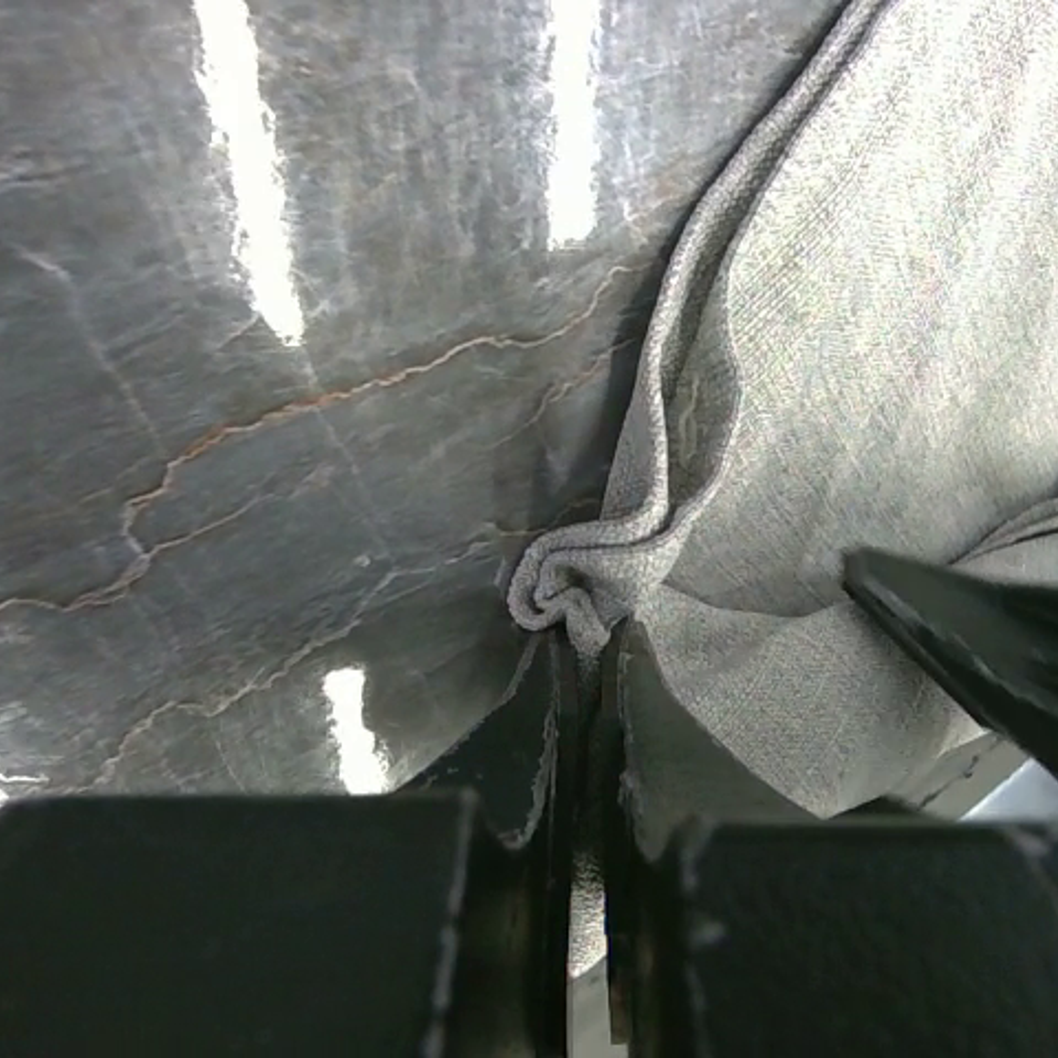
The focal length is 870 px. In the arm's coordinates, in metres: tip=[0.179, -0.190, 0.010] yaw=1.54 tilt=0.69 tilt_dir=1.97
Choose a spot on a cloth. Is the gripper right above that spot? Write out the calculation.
Cloth: pixel (915, 353)
Spot straight below the gripper: (575, 624)
Error right in the image ~ 0.086 m
Error up in the image ~ 0.029 m
Image right, in the arm's axes = (cos(yaw), sin(yaw)) = (cos(1.54), sin(1.54)) = (0.031, 1.000)
Image up, in the arm's axes = (-sin(yaw), cos(yaw)) = (-1.000, 0.031)
Move = error right * image right + error up * image up = 0.086 * (0.031, 1.000) + 0.029 * (-1.000, 0.031) = (-0.026, 0.087) m
Target = tip + move = (0.179, -0.190) + (-0.026, 0.087) = (0.153, -0.103) m
Distance to move = sqrt((-0.026)**2 + 0.087**2) = 0.091 m
Lined up (within 0.02 m)? 0.091 >= 0.02, so no
